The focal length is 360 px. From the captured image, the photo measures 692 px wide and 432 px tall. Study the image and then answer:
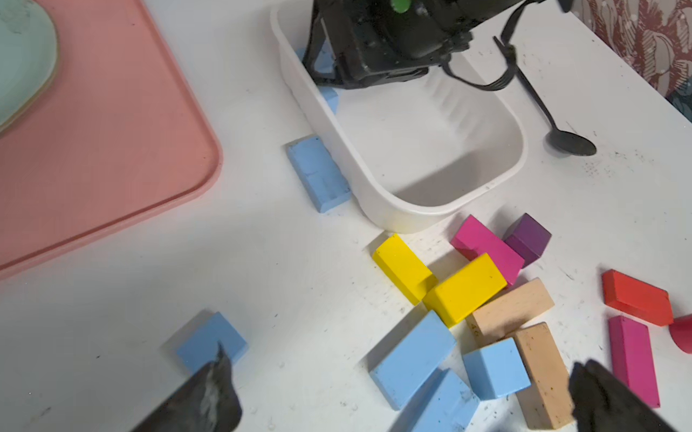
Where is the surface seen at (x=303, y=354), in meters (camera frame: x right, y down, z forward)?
(-0.026, 0.086, 0.265)

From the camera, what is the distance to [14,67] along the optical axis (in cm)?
30.8

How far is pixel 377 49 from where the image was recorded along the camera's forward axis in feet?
0.743

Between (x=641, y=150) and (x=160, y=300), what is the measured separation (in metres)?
0.536

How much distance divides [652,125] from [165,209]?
1.926 ft

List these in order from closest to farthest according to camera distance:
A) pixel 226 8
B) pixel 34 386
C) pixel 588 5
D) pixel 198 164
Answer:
pixel 34 386 < pixel 198 164 < pixel 226 8 < pixel 588 5

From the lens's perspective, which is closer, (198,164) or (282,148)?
(198,164)

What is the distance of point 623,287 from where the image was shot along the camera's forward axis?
0.308 metres

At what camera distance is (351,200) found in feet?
1.056

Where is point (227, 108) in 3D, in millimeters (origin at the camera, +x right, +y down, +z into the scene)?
(-106, -93, 342)

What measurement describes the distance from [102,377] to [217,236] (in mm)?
97

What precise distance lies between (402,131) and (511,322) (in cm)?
19.3

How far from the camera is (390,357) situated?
257 mm

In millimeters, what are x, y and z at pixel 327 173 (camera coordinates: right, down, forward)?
(-14, -35, 313)

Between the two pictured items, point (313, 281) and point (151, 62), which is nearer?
point (313, 281)

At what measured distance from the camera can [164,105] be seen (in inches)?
12.92

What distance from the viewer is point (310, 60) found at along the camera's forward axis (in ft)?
0.948

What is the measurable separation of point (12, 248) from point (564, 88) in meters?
0.561

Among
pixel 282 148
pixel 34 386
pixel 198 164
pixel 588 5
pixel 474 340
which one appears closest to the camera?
pixel 34 386

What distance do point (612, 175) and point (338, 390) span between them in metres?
0.373

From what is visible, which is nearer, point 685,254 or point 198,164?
point 198,164

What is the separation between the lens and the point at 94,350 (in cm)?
25.2

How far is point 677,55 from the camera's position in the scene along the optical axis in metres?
0.484
